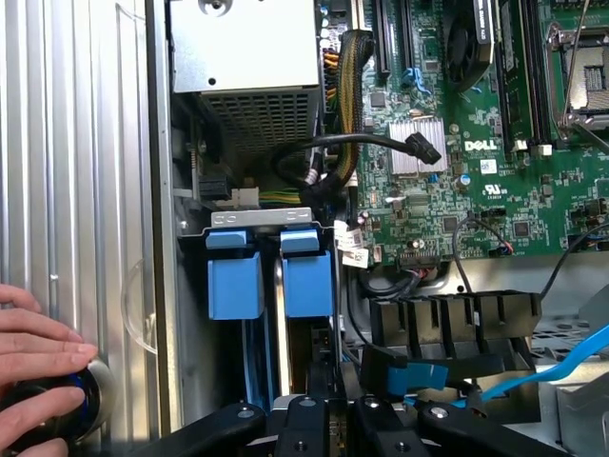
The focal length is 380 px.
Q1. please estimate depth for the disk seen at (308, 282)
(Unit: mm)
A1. 165 mm

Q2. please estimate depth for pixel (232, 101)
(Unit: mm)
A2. 170 mm

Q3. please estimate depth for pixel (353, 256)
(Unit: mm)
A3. 246 mm

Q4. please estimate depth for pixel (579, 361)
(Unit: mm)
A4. 183 mm

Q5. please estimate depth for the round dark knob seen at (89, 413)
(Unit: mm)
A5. 295 mm

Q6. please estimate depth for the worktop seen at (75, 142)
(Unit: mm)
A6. 334 mm

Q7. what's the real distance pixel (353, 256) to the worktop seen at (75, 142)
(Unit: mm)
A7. 272 mm

